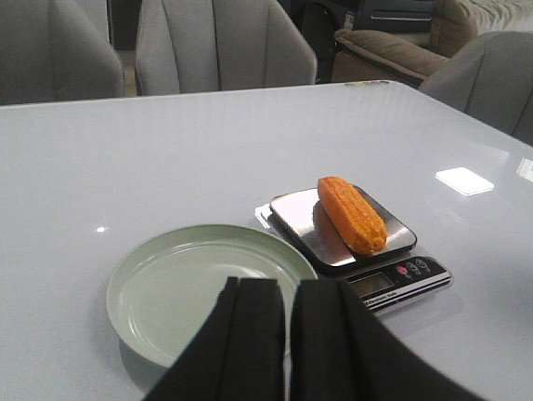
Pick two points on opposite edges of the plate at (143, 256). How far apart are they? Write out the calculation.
Physical span ≈ 19.4 cm
Edges: (114, 329), (293, 248)
Span in pixels = √((293 - 114)² + (329 - 248)²) = 196 px
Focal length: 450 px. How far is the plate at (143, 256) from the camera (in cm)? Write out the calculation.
Distance from the camera = focal length · physical span / span in pixels = 450 · 19.4 / 196 = 44.5 cm
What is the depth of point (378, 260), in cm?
49.7
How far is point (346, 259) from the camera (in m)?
0.48
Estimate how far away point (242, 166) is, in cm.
69.7
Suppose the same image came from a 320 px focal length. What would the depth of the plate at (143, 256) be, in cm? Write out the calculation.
Distance from the camera = focal length · physical span / span in pixels = 320 · 19.4 / 196 = 31.7 cm
